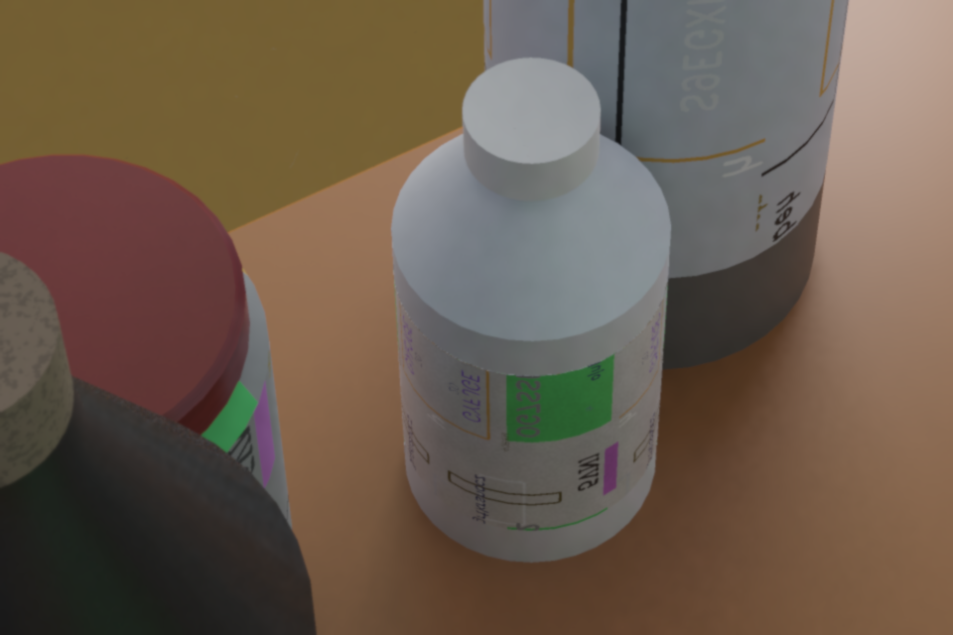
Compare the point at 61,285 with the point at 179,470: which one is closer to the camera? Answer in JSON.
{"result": "point at 179,470"}
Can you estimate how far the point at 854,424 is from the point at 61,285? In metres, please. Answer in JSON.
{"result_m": 0.237}
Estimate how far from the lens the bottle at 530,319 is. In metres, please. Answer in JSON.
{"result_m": 0.639}
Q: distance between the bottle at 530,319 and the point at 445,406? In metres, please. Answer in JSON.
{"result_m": 0.045}
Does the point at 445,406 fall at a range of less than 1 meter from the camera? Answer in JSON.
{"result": true}
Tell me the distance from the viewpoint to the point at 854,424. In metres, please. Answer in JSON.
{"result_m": 0.740}
